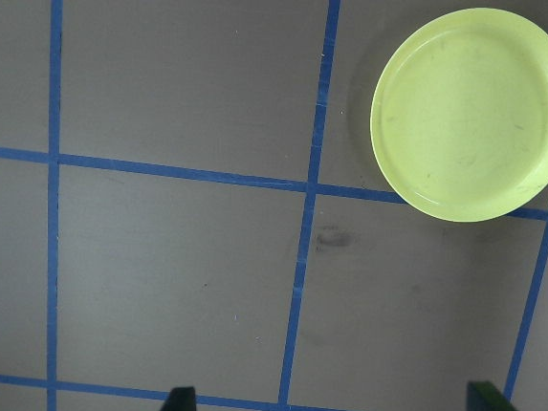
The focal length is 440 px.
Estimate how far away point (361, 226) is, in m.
0.44
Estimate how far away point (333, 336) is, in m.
0.46
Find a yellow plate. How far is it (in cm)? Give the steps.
Position in the image: (473, 114)
Edge pixels: (402, 43), (545, 186)
Apparent size = √((545 - 402)² + (186 - 43)²) = 202 px
True size ≈ 18.9 cm
Distance = focal length × true size / apparent size = 440 × 18.9 / 202 = 41.2 cm
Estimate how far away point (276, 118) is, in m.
0.41
